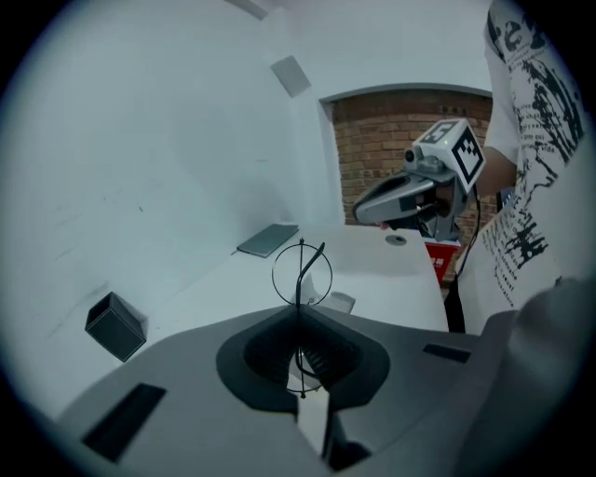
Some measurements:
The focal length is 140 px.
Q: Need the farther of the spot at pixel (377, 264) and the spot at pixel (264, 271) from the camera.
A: spot at pixel (264, 271)
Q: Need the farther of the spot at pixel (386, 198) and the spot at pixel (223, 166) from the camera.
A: spot at pixel (223, 166)
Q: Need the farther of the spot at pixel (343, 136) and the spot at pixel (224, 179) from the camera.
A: spot at pixel (343, 136)
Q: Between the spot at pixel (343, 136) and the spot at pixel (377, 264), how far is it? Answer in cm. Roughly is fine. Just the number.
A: 94
